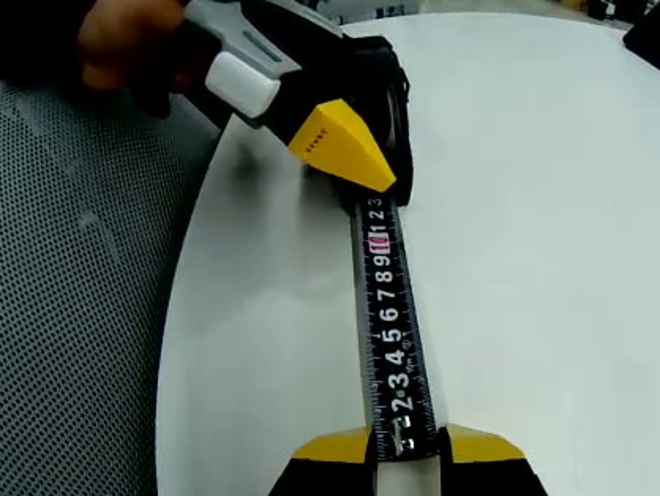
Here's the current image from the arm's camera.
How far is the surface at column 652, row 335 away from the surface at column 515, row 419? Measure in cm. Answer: about 8.7 cm
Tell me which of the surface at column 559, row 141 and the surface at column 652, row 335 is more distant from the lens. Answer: the surface at column 559, row 141
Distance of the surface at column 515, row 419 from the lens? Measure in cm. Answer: about 10.6 cm
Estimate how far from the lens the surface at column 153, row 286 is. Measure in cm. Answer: about 21.9 cm
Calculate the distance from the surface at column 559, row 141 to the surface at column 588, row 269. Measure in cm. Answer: about 11.4 cm
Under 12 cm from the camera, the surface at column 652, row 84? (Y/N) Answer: N
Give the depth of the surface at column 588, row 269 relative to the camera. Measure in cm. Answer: about 13.3 cm
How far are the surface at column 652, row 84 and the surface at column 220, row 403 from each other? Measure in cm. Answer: about 53.2 cm
